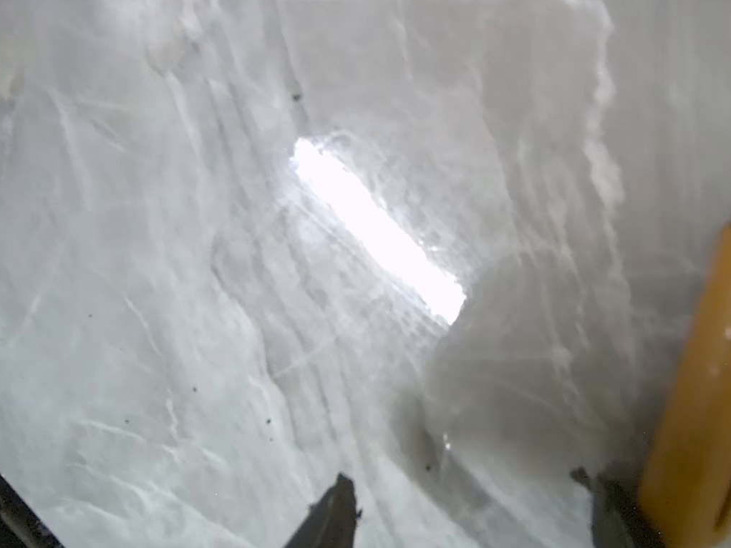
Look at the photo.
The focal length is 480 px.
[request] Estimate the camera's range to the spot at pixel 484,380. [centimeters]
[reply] About 9.7 centimeters
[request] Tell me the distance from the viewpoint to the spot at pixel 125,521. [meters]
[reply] About 0.165 meters
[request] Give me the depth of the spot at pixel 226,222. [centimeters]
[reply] About 11.7 centimeters
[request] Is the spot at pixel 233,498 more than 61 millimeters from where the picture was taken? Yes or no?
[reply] Yes
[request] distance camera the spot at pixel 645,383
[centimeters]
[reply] About 8.1 centimeters
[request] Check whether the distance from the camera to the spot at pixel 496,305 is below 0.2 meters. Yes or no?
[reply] Yes
